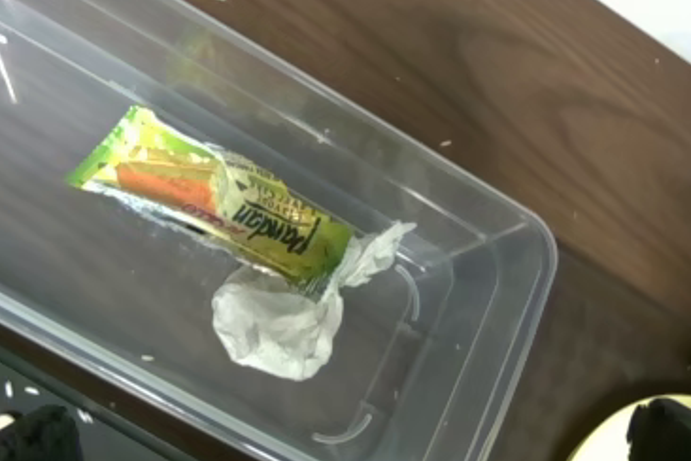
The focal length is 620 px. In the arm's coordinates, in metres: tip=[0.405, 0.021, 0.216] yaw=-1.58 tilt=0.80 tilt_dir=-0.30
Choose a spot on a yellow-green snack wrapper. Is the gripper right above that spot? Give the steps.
Yellow-green snack wrapper: at (202, 186)
Spot straight below the gripper: (224, 418)
Offset right in the picture ≈ -0.018 m
Offset up in the picture ≈ 0.108 m
Picture right, in the arm's axes = (cos(yaw), sin(yaw)) = (cos(-1.58), sin(-1.58)) = (-0.009, -1.000)
Picture up, in the arm's axes = (-sin(yaw), cos(yaw)) = (1.000, -0.009)
Move = offset right × picture right + offset up × picture up = -0.018 × (-0.009, -1.000) + 0.108 × (1.000, -0.009) = (0.108, 0.017) m
Goal = tip + move = (0.405, 0.021) + (0.108, 0.017) = (0.513, 0.038) m
Distance to move = √(0.108² + 0.017²) = 0.109 m
Lined up (within 0.02 m)? 0.109 ≥ 0.02, so no
